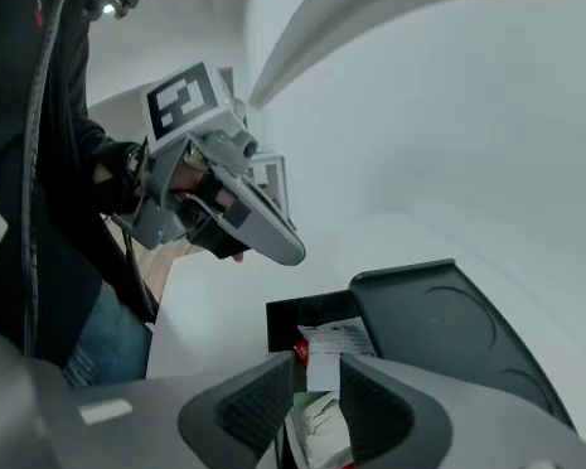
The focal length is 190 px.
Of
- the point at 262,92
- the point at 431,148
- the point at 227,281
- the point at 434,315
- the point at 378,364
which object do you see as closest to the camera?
the point at 378,364

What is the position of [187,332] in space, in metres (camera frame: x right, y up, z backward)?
(-0.152, -0.130, -0.231)

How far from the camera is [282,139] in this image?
1.81m

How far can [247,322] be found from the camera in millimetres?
240

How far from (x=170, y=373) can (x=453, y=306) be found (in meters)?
0.33

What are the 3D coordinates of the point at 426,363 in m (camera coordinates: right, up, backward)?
(0.098, -0.095, -0.100)

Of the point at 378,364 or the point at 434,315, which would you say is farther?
the point at 434,315

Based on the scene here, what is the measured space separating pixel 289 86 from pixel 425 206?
1462 mm

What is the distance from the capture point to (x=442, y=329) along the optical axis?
11.9cm

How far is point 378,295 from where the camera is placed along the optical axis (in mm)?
165

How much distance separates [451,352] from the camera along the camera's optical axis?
0.10 m

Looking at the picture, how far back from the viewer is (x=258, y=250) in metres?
0.16

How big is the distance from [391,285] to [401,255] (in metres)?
0.19

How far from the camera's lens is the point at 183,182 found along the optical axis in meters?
0.14

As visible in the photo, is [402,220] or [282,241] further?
[402,220]

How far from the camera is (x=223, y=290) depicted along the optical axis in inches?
11.70

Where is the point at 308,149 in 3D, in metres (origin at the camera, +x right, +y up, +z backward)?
(0.090, 0.565, -1.229)

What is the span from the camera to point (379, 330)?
13.3 centimetres

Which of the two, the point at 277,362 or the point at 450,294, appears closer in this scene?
the point at 277,362

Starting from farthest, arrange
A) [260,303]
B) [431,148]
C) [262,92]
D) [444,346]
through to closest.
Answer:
[262,92] > [431,148] > [260,303] > [444,346]

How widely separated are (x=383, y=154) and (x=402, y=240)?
1.095 ft

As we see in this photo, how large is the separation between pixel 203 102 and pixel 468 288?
0.29 metres

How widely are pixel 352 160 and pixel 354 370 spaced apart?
80.0 cm
